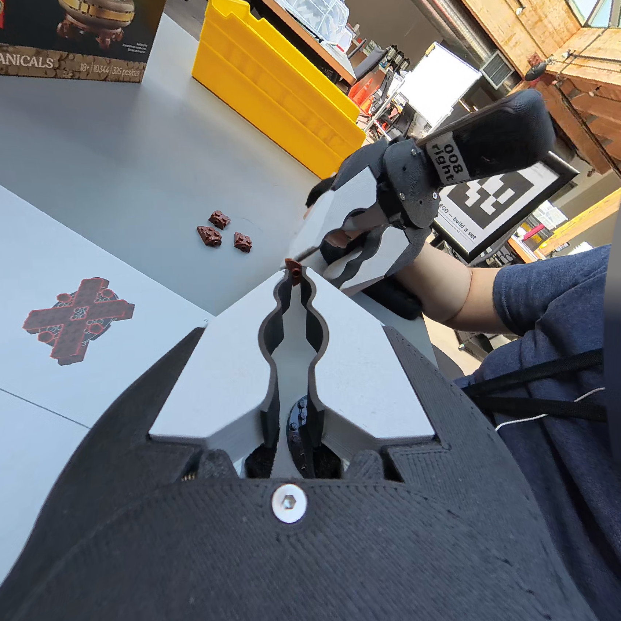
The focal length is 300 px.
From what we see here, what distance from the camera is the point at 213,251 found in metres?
0.251

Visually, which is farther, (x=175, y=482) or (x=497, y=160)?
(x=497, y=160)

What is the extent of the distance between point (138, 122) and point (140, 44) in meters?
0.087

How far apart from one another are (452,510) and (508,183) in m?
0.975

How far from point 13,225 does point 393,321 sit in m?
0.364

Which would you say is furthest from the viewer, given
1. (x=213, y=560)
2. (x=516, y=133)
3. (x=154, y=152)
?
(x=154, y=152)

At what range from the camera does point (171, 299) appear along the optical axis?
198 mm

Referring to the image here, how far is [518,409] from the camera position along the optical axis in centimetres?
30.8

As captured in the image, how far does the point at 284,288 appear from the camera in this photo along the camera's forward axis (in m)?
0.120

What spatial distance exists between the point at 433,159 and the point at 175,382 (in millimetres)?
259

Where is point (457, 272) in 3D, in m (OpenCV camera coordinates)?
(0.210, -0.056, 0.432)

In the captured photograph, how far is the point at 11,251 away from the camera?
15.2 centimetres

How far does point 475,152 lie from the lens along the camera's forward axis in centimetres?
20.8

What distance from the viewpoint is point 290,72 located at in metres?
0.414

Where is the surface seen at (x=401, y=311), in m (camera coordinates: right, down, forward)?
(0.121, -0.001, 0.400)

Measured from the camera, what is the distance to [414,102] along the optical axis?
11.596ft

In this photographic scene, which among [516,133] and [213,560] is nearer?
[213,560]

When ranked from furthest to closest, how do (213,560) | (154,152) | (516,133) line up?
(154,152)
(516,133)
(213,560)

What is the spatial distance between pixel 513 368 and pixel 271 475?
0.306 m

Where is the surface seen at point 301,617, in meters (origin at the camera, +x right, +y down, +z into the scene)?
(-0.001, 0.040, 0.041)

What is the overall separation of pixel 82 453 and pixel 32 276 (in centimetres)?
14.6

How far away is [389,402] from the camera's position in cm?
7.4

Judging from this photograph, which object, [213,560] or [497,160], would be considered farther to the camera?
[497,160]
